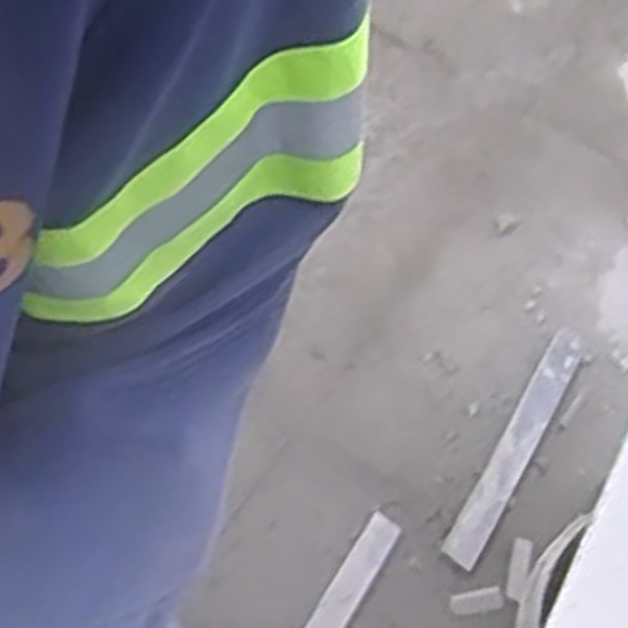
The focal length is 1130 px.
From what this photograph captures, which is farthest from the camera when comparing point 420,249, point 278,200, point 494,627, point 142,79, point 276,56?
point 420,249

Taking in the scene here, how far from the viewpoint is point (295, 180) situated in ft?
1.026

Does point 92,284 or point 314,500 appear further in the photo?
point 314,500

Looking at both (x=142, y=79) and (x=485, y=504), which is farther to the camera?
(x=485, y=504)

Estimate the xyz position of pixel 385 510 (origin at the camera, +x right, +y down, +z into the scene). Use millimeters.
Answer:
(90, 245, 1426)

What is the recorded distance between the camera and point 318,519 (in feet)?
4.642

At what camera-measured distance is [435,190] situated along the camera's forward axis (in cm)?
160.9

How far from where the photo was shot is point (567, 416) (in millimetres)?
1505

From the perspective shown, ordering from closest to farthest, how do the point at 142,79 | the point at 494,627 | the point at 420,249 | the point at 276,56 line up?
the point at 142,79 → the point at 276,56 → the point at 494,627 → the point at 420,249

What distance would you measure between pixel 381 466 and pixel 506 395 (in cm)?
19.7

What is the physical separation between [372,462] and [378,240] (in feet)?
1.022

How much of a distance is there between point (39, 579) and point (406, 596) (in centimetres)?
107.7

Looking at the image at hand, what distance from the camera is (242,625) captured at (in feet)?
4.448

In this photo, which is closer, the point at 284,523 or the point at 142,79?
the point at 142,79

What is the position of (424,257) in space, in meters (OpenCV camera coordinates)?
(0.153, -0.079, 1.575)

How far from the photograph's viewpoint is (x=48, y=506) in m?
0.345

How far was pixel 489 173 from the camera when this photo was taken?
1.636 meters

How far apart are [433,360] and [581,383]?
20.0cm

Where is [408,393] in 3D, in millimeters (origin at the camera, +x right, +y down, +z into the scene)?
(125, 105, 1502)

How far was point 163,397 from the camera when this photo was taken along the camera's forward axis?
0.350 m

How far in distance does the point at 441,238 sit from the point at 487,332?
151mm

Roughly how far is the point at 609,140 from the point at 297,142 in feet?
4.714

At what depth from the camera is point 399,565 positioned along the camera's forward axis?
1398 millimetres
